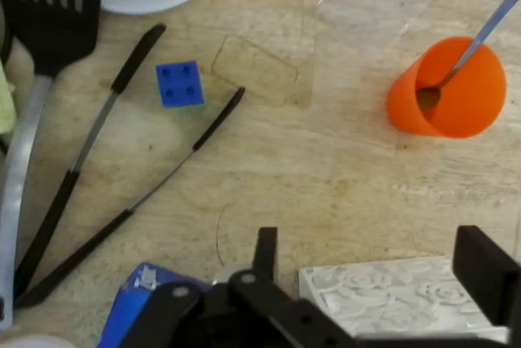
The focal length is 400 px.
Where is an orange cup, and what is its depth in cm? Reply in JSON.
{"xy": [474, 104], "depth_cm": 33.6}
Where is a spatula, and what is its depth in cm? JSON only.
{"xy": [20, 165], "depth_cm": 32.0}
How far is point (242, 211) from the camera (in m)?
0.370
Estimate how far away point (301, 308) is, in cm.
9.8
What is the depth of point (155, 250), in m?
0.364
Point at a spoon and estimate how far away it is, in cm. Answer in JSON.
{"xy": [479, 42], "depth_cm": 29.5}
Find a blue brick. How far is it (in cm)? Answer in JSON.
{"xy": [179, 83], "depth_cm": 31.5}
